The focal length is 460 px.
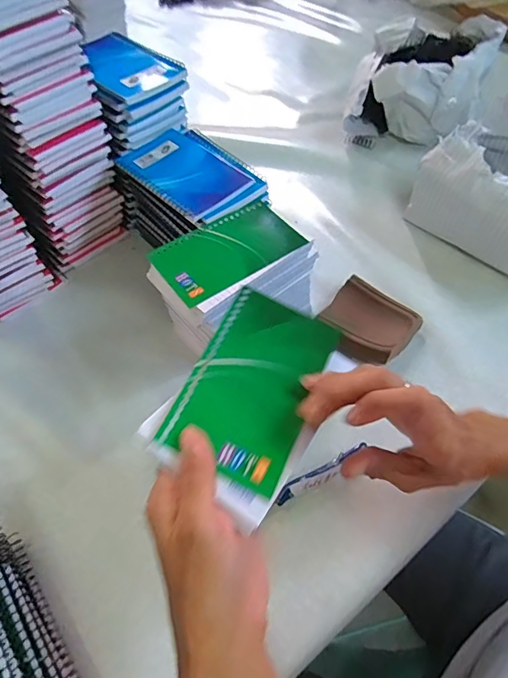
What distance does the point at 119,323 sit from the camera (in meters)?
0.51

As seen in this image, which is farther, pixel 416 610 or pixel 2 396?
pixel 416 610

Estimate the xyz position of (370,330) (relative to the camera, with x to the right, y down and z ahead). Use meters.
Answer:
(0.118, -0.009, 0.463)

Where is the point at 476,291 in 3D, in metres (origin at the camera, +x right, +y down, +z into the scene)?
(0.253, -0.053, 0.518)

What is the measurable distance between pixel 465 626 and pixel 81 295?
588 mm

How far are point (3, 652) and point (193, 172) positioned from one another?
1.386 ft

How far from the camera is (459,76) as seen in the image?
60.7cm

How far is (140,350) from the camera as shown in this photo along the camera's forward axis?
0.49 meters

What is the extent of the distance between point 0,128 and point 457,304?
0.49m

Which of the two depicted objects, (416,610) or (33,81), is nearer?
(33,81)

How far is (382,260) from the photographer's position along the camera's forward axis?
0.55 m

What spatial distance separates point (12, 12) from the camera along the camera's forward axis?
0.36m

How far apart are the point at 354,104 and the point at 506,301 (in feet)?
1.13

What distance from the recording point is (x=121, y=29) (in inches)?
33.71

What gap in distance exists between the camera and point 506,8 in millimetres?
834

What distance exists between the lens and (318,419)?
0.27 m

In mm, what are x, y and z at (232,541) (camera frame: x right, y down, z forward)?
(-12, 111, 251)

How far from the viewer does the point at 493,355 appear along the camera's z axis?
0.47m

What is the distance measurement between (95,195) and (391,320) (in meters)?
0.35

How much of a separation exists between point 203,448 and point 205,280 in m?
0.17

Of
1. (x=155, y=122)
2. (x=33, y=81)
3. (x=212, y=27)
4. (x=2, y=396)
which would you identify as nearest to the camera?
(x=33, y=81)

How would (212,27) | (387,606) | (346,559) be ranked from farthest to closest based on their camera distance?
(212,27) > (387,606) > (346,559)

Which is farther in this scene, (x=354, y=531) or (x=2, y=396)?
(x=2, y=396)
